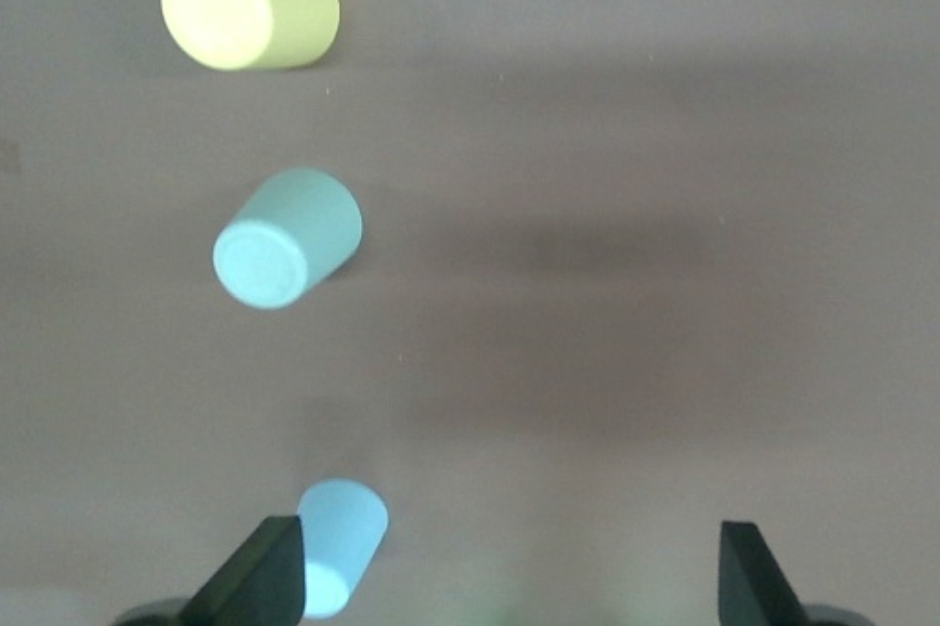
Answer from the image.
**quick check: the blue cup at column 294, row 232 left or right of the tool tip**
left

**What move do the gripper fingers need, in their own frame, to reach the yellow cup at column 250, row 2? Give it in cm.**
left: 14.5 centimetres, up: 17.6 centimetres, forward: 21.2 centimetres

**Tell me how much farther the gripper must advance to line up with the blue cup at column 294, row 232. Give it in cm.**
26.4 centimetres

